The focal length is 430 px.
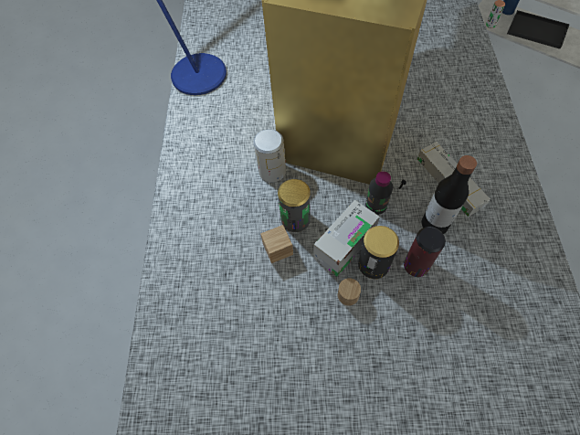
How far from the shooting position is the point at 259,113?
3.742 ft

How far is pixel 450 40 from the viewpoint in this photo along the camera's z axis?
1.242m

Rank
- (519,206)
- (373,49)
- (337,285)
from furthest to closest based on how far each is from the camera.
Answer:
1. (519,206)
2. (337,285)
3. (373,49)

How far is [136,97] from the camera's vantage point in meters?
2.206

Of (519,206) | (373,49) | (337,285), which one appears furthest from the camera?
(519,206)

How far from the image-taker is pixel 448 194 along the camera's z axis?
82.1cm

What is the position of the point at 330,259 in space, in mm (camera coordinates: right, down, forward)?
(80, 83, 867)

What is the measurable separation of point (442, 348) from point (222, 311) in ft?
1.444

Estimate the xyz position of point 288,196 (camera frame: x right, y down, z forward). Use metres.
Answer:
(-0.004, -0.043, 0.872)

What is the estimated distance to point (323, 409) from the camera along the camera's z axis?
0.793m

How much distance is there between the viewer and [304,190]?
0.877m

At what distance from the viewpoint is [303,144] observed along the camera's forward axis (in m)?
0.975

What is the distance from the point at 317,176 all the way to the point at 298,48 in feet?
1.157

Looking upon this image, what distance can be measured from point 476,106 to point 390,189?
41.2cm

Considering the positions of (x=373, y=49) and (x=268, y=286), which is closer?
(x=373, y=49)

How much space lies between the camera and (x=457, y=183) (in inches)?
31.37

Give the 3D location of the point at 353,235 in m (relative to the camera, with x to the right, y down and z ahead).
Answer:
(0.129, 0.036, 0.876)

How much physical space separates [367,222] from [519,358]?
382mm

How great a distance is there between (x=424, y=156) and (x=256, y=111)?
1.460 feet

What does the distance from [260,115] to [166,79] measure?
4.367ft

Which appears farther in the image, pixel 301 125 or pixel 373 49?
pixel 301 125

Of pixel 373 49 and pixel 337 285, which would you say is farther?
pixel 337 285

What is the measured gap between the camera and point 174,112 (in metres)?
1.155
